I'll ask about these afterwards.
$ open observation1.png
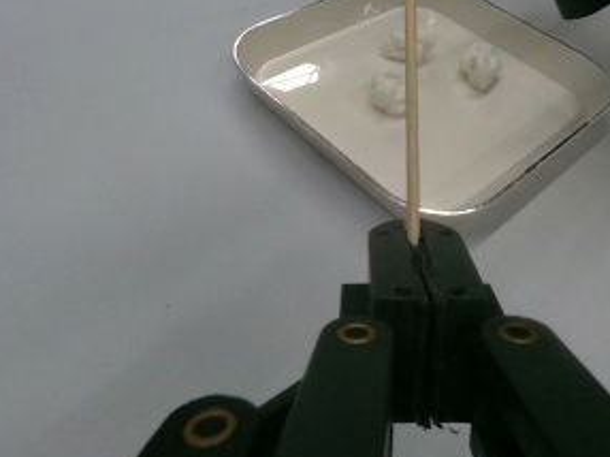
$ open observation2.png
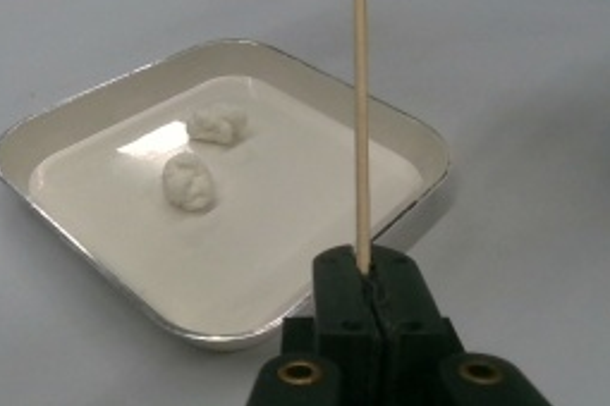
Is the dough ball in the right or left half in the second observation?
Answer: left
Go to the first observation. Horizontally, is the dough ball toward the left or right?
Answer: right
